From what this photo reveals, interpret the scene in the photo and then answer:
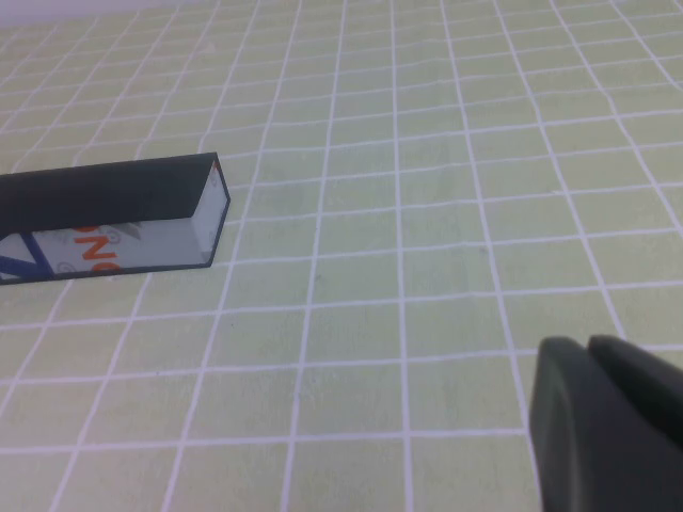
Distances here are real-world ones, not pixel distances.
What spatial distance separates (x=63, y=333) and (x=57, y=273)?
0.053 metres

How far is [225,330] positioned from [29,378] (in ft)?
0.324

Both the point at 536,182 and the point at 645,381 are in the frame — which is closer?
the point at 645,381

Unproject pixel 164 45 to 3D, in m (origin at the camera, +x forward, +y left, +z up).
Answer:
(0.638, 0.171, 0.220)

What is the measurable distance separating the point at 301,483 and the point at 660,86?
0.359 meters

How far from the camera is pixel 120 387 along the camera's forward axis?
30.9 cm

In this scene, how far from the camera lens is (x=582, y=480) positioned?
0.237 ft

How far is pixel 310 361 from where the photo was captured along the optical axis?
301mm

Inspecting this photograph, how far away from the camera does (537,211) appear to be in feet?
1.171

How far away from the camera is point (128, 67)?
0.609m

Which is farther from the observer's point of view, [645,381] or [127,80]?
[127,80]

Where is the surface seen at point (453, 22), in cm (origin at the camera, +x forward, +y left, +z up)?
(57.7, -10.1, 21.9)

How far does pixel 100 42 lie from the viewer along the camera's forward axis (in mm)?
675

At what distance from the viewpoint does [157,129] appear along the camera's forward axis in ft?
1.657

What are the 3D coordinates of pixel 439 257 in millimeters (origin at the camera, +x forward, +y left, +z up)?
(342, -53, 6)

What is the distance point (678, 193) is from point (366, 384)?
0.203 m

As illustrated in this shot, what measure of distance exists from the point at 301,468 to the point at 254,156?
0.253 meters

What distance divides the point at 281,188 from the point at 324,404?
0.582 ft

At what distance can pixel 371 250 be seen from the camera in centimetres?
35.5

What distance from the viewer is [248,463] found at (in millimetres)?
265

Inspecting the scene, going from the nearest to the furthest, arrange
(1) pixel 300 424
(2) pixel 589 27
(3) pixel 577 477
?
(3) pixel 577 477, (1) pixel 300 424, (2) pixel 589 27

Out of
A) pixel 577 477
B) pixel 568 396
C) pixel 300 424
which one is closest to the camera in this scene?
pixel 577 477

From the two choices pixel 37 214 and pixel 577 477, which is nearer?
pixel 577 477
